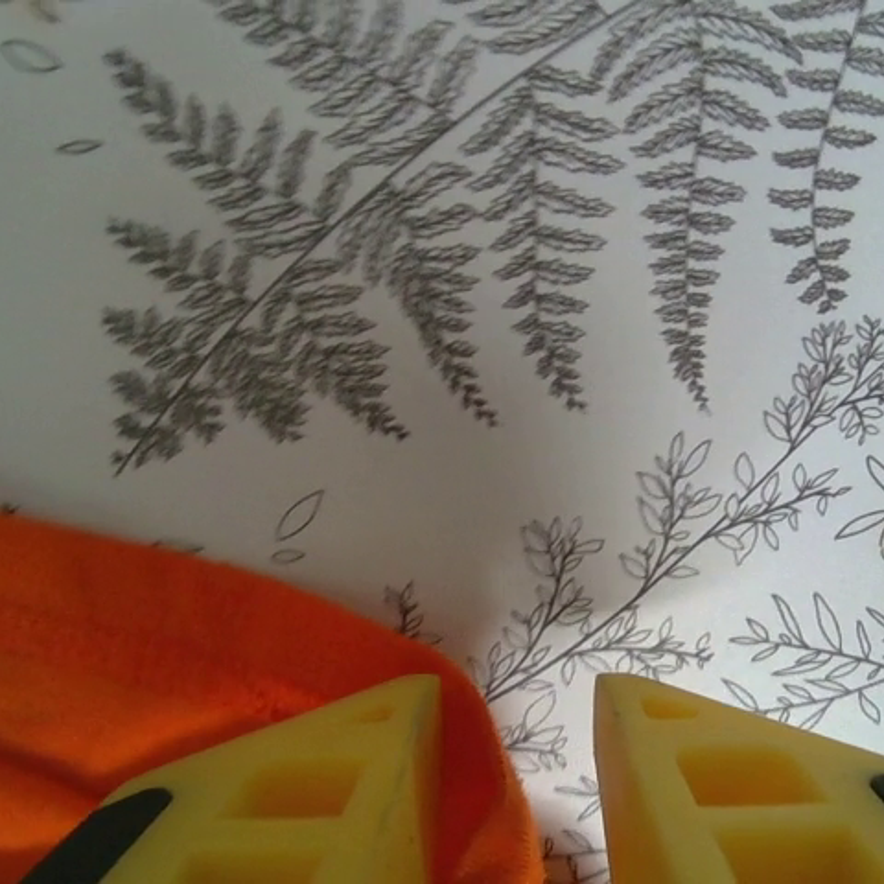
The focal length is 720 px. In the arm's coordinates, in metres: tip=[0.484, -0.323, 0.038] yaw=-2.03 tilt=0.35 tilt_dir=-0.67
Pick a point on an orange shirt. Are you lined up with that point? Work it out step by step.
Orange shirt: at (116, 645)
Where the gripper would land: (513, 661)
Gap right in the picture ≈ -0.057 m
Gap up in the picture ≈ 0.005 m
Picture right, in the arm's axes = (cos(yaw), sin(yaw)) = (cos(-2.03), sin(-2.03)) = (-0.443, -0.896)
Picture up, in the arm's axes = (-sin(yaw), cos(yaw)) = (0.896, -0.443)
Move = gap right * picture right + gap up * picture up = -0.057 * (-0.443, -0.896) + 0.005 * (0.896, -0.443) = (0.030, 0.049) m
New position = tip + move = (0.484, -0.323) + (0.030, 0.049) = (0.514, -0.274) m
Length of the move = sqrt(0.030^2 + 0.049^2) = 0.057 m
Lined up (within 0.02 m)? 0.057 >= 0.02, so no
